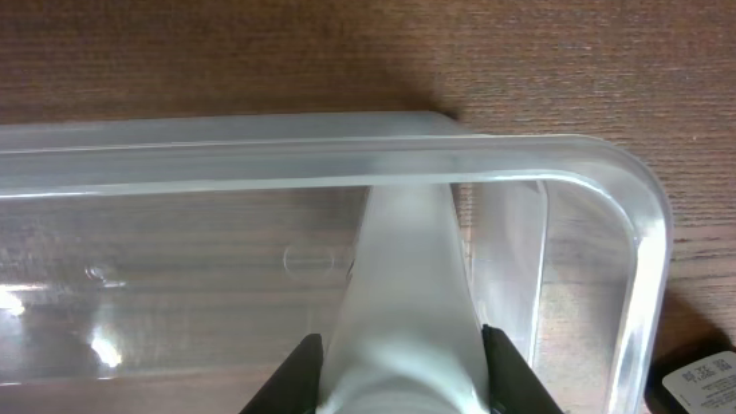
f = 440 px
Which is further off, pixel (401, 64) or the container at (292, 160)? pixel (401, 64)
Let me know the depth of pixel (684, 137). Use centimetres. Pixel (684, 137) sits about 16.8 centimetres away.
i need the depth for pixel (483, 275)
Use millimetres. Somewhere near 178 millimetres.
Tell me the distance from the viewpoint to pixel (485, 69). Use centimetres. 15.7 centimetres, roughly.
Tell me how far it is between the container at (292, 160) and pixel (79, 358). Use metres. Roughly 0.191 metres in a straight line.
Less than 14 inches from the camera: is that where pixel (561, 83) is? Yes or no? Yes
